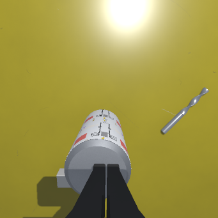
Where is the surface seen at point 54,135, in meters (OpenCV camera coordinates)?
(-0.081, 0.041, 0.271)

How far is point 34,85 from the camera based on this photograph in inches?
10.19

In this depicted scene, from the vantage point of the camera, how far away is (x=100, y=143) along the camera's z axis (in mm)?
135

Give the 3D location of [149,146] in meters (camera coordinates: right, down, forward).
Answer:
(0.062, 0.057, 0.275)

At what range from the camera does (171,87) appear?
0.855ft

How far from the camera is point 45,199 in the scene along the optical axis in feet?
0.950

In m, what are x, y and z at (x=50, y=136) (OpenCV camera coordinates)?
(-0.086, 0.042, 0.271)

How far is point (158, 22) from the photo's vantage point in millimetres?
247

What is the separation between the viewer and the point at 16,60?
253 millimetres

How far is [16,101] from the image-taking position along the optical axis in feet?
0.860

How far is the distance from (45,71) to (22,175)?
0.544 ft

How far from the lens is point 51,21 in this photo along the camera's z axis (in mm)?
246

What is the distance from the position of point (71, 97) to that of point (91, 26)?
9.4cm

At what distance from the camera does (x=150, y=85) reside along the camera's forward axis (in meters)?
0.260
